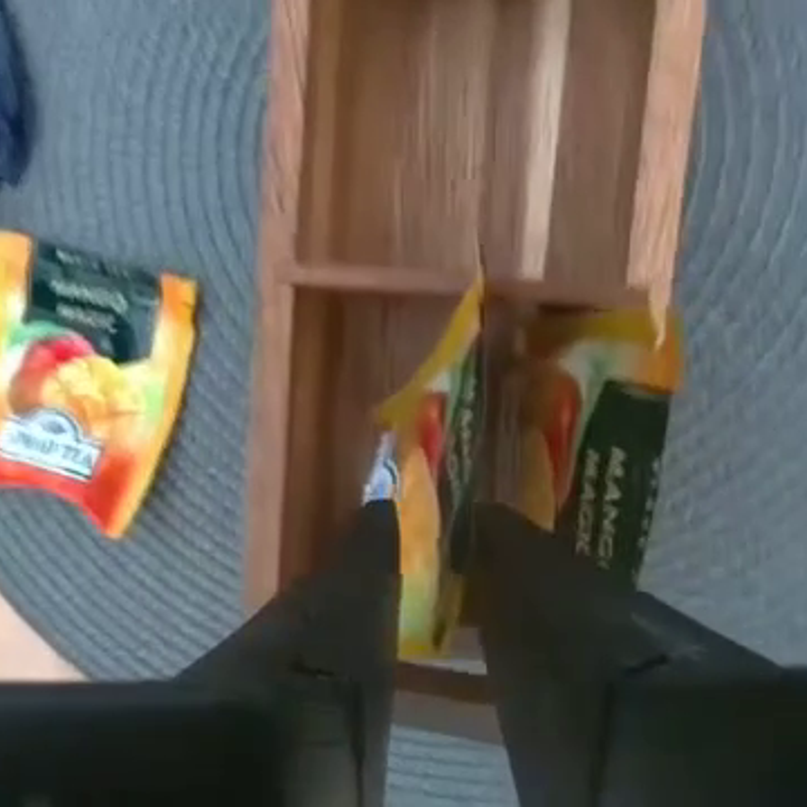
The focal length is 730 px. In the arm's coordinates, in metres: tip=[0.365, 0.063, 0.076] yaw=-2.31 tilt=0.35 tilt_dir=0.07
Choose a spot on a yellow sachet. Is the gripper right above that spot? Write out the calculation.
Yellow sachet: at (436, 485)
Spot straight below the gripper: (442, 531)
Offset right in the picture ≈ -0.001 m
Offset up in the picture ≈ 0.007 m
Picture right, in the arm's axes = (cos(yaw), sin(yaw)) = (cos(-2.31), sin(-2.31)) = (-0.674, -0.739)
Picture up, in the arm's axes = (-sin(yaw), cos(yaw)) = (0.739, -0.674)
Move = offset right * picture right + offset up * picture up = -0.001 * (-0.674, -0.739) + 0.007 * (0.739, -0.674) = (0.006, -0.004) m
New position = tip + move = (0.365, 0.063) + (0.006, -0.004) = (0.371, 0.059) m
Length of the move = sqrt(0.006^2 + (-0.004)^2) = 0.007 m
Lined up (within 0.02 m)? 0.007 < 0.02, so yes
